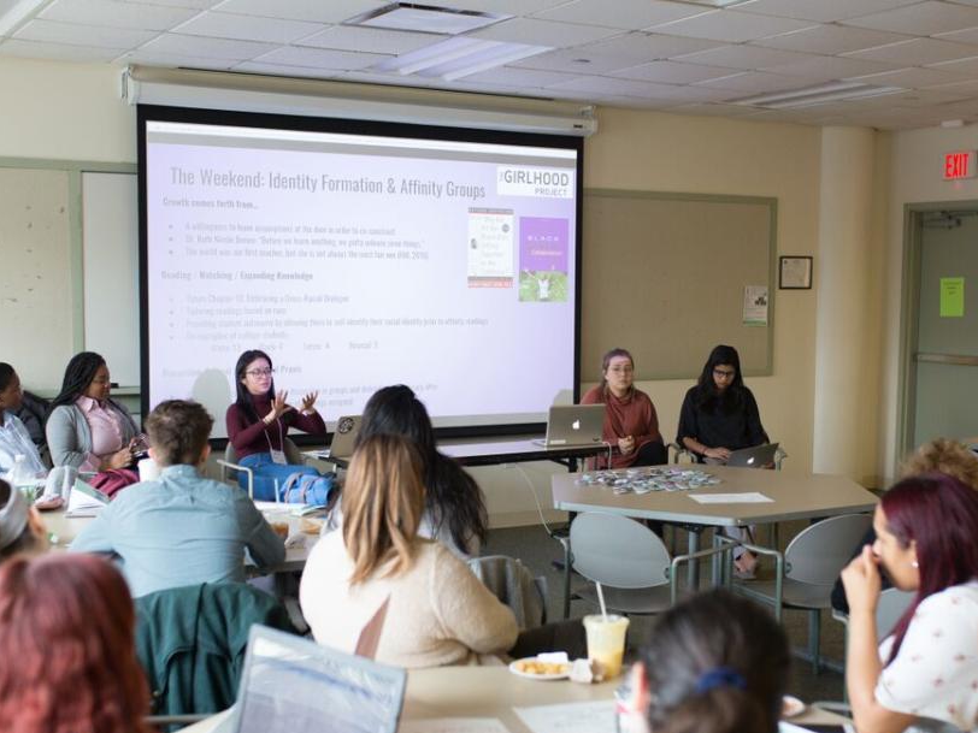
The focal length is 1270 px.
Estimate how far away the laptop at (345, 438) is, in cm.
637.1
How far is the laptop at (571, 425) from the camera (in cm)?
686.3
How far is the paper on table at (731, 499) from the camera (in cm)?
531.2
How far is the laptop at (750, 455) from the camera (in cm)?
661.7
